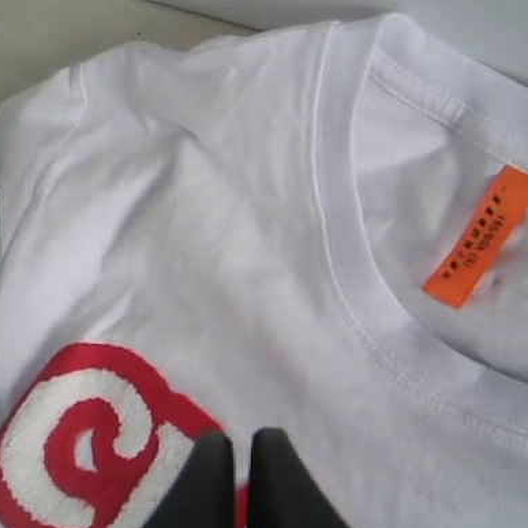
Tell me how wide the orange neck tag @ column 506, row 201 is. Approx. 1.3 cm.
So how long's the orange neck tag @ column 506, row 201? Approx. 5.4 cm.
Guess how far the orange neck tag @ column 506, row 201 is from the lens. Approx. 23.5 cm.
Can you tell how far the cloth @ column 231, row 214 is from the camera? Approx. 27.5 cm.
